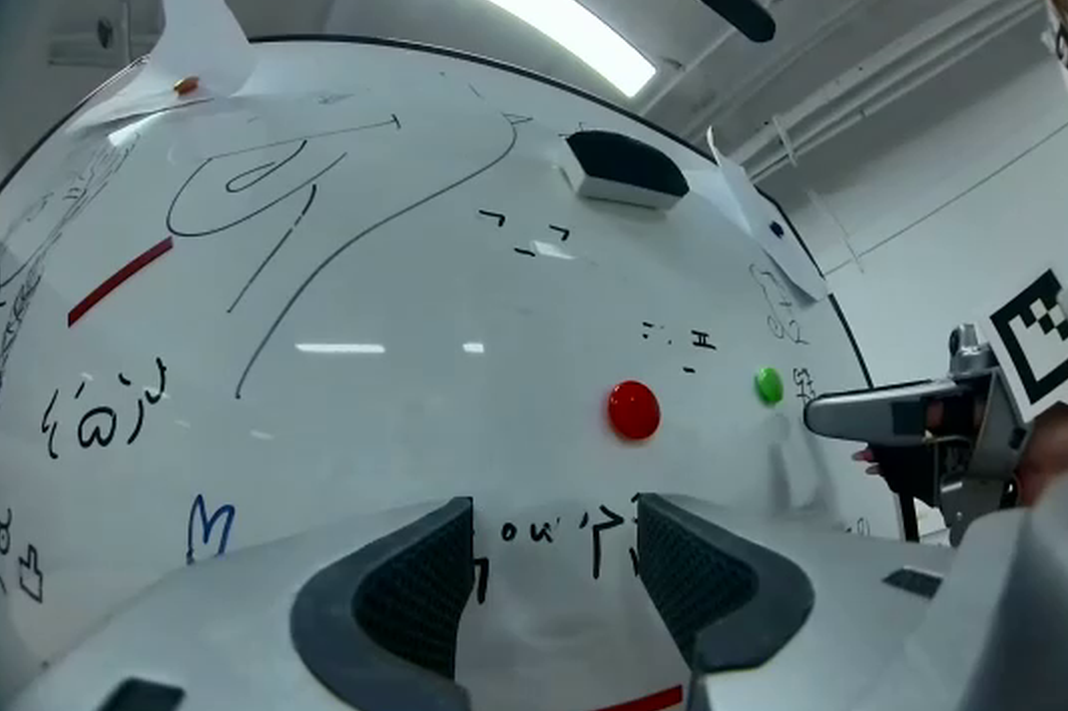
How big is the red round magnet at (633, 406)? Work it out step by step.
Real size ≈ 3.0 cm
Edge pixels: (633, 381), (633, 441)
Size in pixels = 441 − 381 = 60 px
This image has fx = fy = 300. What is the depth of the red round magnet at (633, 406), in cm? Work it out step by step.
Depth = focal length × real size ÷ size in pixels = 300 × 3.0 ÷ 60 = 15.0 cm
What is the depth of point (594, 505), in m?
0.124
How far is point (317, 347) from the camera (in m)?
0.107
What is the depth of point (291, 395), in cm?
9.6
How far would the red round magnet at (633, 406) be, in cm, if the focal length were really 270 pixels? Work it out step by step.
Depth = focal length × real size ÷ size in pixels = 270 × 3.0 ÷ 60 = 13.5 cm
